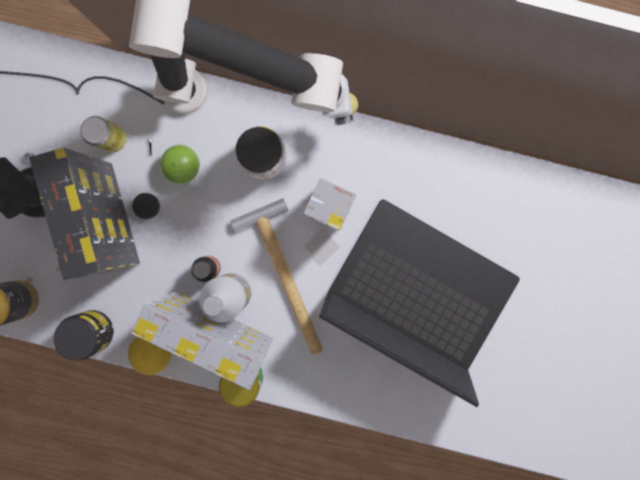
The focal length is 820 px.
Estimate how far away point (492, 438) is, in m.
1.59
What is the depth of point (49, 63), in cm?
158.2
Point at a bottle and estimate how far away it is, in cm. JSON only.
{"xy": [225, 296], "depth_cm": 135.0}
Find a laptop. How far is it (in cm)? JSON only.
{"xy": [419, 298], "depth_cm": 157.3}
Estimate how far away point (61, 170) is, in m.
1.28
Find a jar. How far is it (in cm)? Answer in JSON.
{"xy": [83, 335], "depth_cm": 146.5}
